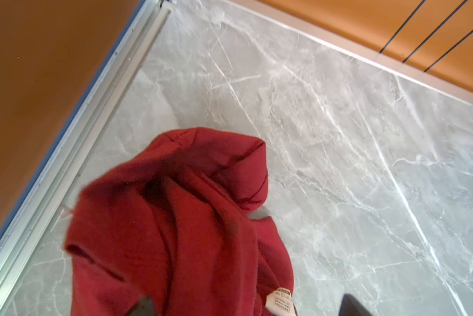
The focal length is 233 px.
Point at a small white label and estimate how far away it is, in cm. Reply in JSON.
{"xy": [279, 305], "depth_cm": 17.4}
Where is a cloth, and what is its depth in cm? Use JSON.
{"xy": [182, 223], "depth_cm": 14.7}
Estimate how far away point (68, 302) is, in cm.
20.9
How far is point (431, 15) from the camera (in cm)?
28.6
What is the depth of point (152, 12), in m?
0.32
